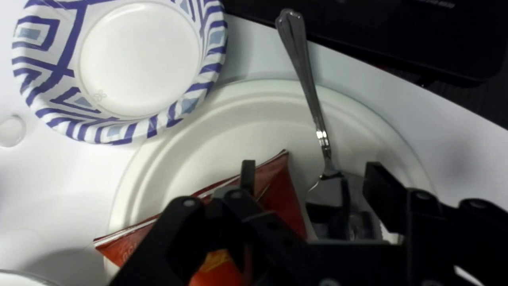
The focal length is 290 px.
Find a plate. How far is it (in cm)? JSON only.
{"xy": [119, 58], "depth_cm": 23.6}
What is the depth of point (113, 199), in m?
0.201
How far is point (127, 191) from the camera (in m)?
0.199
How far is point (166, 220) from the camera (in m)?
0.104
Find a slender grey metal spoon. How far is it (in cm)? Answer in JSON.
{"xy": [343, 219], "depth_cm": 19.0}
